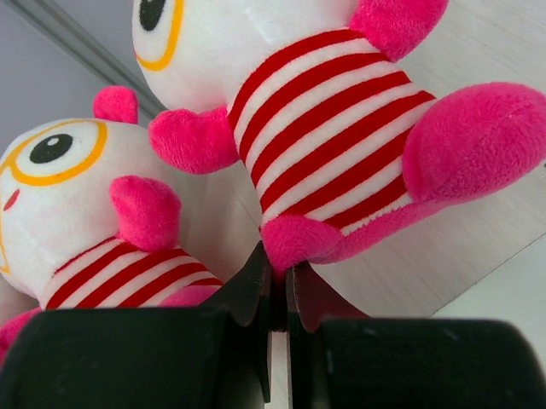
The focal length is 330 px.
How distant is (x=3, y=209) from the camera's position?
0.164 metres

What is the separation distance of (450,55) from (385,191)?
144mm

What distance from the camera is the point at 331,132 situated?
108 mm

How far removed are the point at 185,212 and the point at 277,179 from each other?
0.132 m

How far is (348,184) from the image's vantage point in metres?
0.109

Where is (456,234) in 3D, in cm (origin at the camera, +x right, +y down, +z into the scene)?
(9.0, 1.5, 16.6)

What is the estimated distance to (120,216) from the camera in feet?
0.502

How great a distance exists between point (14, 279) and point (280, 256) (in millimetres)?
157

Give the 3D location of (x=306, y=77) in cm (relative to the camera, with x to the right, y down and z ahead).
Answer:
(1.0, -4.2, 10.9)

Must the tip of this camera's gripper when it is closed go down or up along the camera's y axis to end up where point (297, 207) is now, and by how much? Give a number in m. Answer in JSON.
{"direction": "up", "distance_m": 0.018}

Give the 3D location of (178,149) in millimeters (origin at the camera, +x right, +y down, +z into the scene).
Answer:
(-39, -22, 130)

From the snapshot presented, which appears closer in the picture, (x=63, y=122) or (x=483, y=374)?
(x=483, y=374)

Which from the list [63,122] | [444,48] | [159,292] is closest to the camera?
[159,292]

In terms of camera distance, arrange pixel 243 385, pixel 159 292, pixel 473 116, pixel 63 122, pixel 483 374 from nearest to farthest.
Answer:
pixel 483 374
pixel 243 385
pixel 473 116
pixel 159 292
pixel 63 122

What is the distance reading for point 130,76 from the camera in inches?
21.18

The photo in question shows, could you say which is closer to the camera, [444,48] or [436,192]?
[436,192]

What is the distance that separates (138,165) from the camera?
0.169 m

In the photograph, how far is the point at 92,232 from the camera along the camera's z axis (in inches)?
6.20

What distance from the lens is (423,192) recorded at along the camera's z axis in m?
0.101

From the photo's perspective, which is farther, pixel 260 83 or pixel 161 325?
pixel 260 83

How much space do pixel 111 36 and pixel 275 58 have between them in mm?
466

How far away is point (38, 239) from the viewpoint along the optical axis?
0.514ft

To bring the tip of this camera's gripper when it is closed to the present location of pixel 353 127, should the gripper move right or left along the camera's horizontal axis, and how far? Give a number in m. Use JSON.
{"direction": "right", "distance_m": 0.023}

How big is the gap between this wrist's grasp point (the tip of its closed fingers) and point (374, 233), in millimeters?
48

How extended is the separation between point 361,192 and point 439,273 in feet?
0.276

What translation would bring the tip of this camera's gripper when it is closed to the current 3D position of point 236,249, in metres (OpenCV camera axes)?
(-0.026, 0.008, 0.059)

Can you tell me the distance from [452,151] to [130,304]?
138 millimetres
